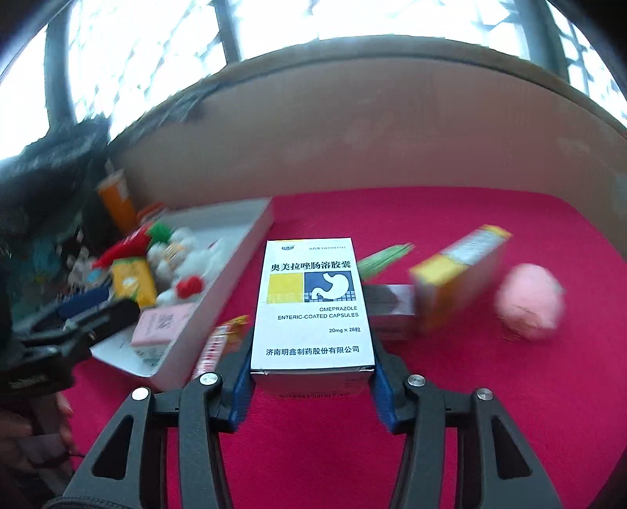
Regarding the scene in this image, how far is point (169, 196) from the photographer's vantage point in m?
0.520

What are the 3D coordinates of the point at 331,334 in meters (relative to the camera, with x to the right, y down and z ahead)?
(0.009, 0.026, 0.095)

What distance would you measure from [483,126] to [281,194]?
1.390 feet

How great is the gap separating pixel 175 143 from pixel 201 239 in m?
0.263

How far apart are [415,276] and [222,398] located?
0.138 m

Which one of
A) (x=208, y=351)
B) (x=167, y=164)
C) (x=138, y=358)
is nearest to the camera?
(x=208, y=351)

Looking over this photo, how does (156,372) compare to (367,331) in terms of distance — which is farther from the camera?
(156,372)

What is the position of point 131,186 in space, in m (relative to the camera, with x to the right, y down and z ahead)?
(-0.508, -0.237, 0.516)

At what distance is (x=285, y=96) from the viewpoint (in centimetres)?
34.3

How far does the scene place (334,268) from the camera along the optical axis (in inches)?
4.71

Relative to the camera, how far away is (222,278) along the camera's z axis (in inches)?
9.19

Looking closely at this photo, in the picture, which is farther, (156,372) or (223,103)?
(223,103)

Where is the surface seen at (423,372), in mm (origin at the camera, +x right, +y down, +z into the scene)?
(82, 74, 148)

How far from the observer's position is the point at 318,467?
111mm

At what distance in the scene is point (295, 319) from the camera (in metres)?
0.101

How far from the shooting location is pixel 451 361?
148mm

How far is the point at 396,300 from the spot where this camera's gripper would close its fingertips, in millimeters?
73

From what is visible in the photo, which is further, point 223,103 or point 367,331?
point 223,103

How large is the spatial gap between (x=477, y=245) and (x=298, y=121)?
358mm

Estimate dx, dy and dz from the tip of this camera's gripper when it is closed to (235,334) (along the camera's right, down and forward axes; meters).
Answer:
(-0.063, 0.017, 0.059)

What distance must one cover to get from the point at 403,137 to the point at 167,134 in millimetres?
499

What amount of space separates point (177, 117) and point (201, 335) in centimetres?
45.9

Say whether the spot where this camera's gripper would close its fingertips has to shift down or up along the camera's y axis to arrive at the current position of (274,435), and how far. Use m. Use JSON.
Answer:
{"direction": "down", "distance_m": 0.074}

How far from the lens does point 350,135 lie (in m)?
0.370

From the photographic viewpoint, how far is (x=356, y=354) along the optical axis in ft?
0.288

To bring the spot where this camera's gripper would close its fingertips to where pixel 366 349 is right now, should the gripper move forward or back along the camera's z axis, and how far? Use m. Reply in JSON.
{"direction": "back", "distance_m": 0.040}

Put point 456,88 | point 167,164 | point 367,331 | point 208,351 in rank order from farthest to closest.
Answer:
point 167,164
point 456,88
point 208,351
point 367,331
